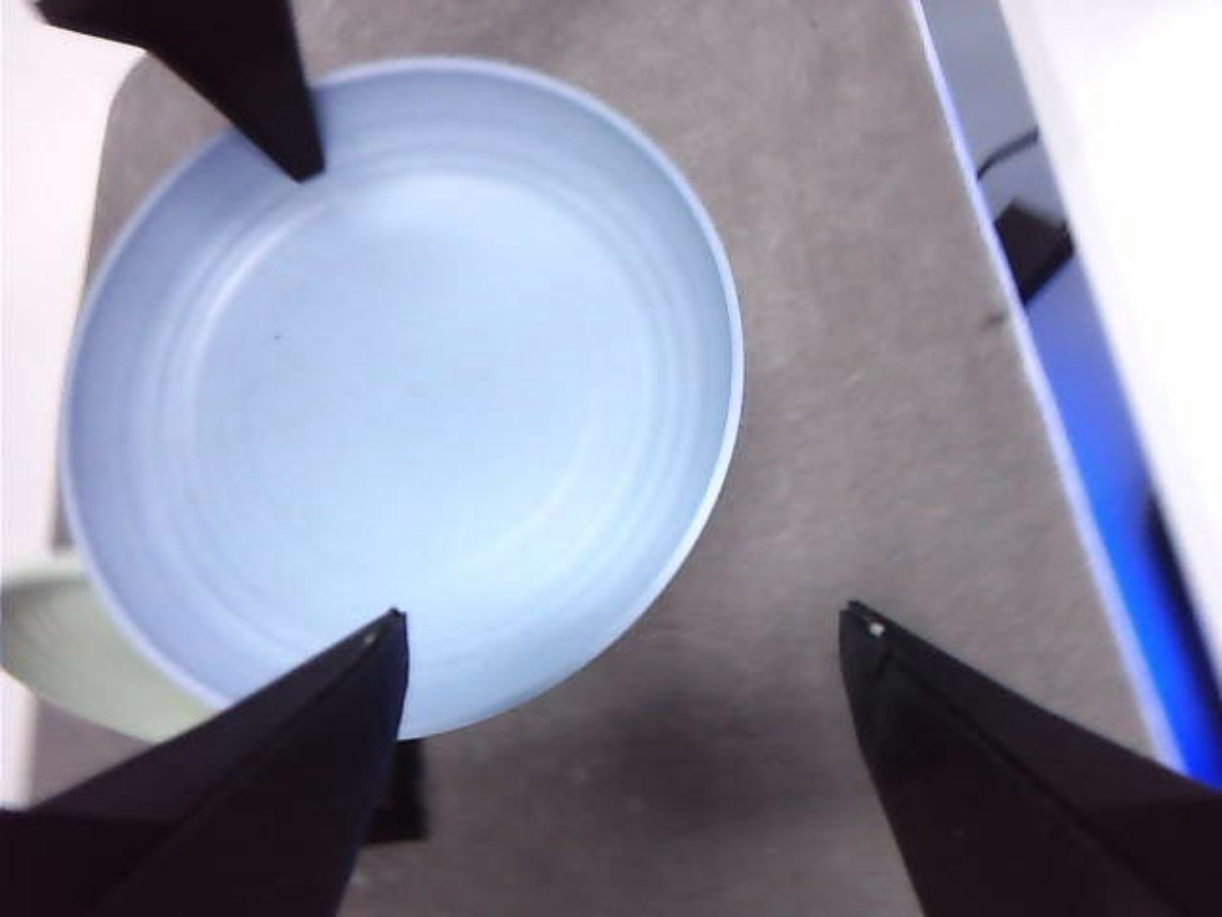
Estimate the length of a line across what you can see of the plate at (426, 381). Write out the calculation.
Actual size ≈ 18.3 cm
Opposite edges: (77, 333), (729, 449)
Size in pixels = √((729 − 77)² + (449 − 333)²) = 662 px
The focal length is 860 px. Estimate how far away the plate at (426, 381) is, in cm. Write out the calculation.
Distance from the camera = focal length × actual size ÷ size in pixels = 860 × 18.3 ÷ 662 = 23.8 cm
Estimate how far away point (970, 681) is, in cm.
10.3
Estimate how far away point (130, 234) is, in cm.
24.9
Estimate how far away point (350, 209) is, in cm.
27.0
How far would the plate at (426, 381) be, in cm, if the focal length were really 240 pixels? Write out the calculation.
Distance from the camera = focal length × actual size ÷ size in pixels = 240 × 18.3 ÷ 662 = 6.6 cm
